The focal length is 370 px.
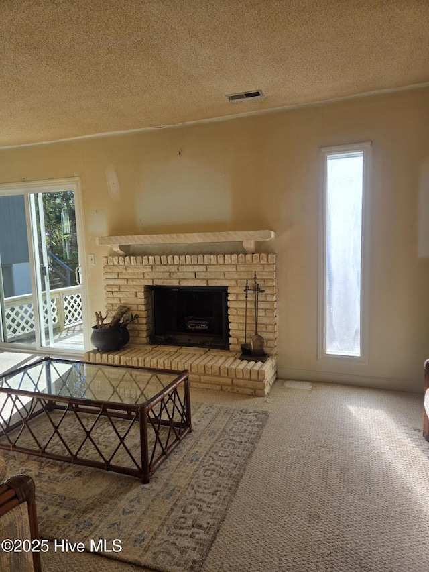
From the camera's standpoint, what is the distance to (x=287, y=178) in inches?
125

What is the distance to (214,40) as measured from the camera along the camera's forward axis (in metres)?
2.00

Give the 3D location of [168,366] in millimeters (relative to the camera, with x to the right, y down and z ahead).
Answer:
(-403, 705, 3205)

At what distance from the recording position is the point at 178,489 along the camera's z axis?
1.82 metres

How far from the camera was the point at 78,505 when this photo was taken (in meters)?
1.73

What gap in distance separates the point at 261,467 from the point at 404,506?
0.69 metres

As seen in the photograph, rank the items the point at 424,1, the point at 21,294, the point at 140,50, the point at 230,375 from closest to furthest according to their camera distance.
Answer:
the point at 424,1
the point at 140,50
the point at 230,375
the point at 21,294

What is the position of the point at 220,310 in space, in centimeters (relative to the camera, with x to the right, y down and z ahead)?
(6, 24, 360)

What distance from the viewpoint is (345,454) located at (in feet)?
6.90

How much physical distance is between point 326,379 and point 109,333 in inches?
80.0

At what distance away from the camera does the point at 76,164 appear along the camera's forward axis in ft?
12.9

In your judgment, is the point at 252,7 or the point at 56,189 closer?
the point at 252,7

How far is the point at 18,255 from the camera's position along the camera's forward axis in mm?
4469

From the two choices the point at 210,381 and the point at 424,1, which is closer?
the point at 424,1

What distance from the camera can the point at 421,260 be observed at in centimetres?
283

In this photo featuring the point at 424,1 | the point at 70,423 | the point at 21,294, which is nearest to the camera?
the point at 424,1

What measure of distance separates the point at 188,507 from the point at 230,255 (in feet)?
6.92

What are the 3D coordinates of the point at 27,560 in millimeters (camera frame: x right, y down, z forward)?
(-591, 866, 1152)

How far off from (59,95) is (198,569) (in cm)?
302

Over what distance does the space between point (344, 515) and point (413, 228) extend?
6.98ft

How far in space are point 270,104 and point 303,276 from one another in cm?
147

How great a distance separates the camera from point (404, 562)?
1.37m

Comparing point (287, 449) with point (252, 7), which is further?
point (287, 449)
